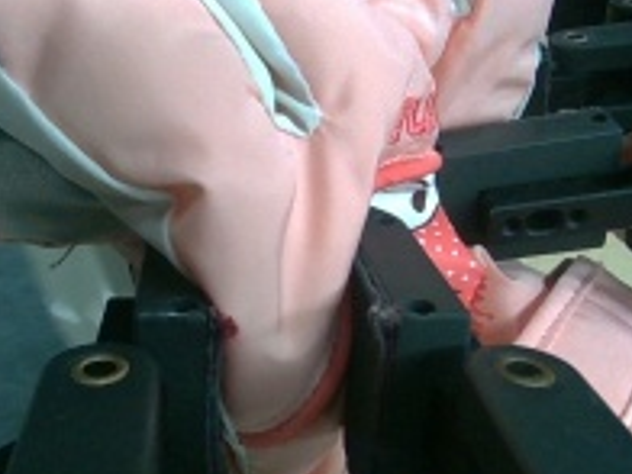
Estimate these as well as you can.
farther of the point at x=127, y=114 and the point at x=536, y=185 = the point at x=536, y=185
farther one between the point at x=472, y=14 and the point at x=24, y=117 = the point at x=472, y=14
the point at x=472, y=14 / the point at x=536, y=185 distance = 26 mm
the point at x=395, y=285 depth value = 82 mm
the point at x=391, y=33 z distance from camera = 88 mm
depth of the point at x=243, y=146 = 75 mm
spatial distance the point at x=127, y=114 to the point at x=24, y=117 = 12 mm
